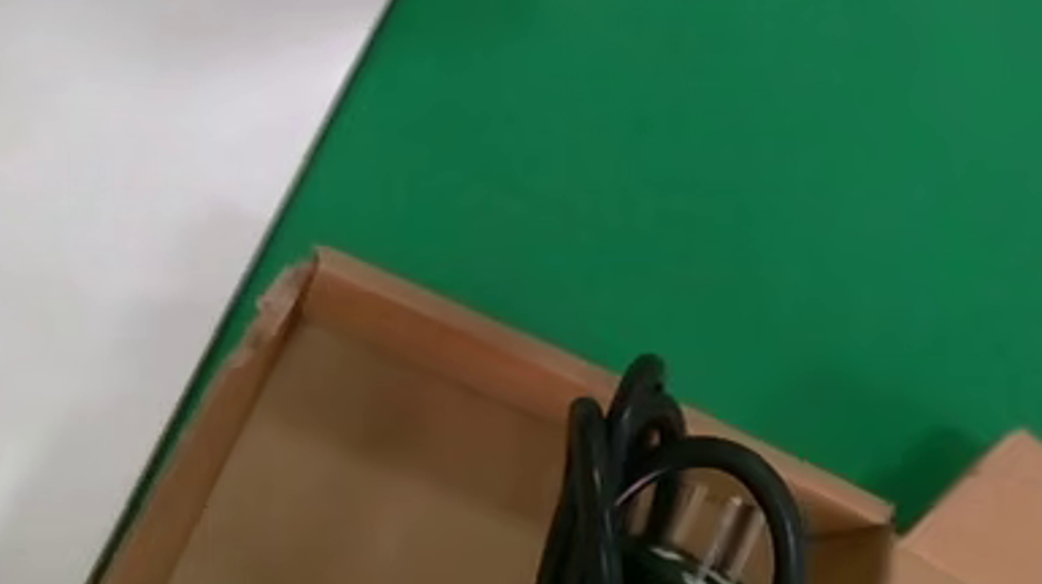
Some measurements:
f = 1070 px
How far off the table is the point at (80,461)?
Its height is 0.000 m.
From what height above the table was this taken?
It's 0.311 m up.
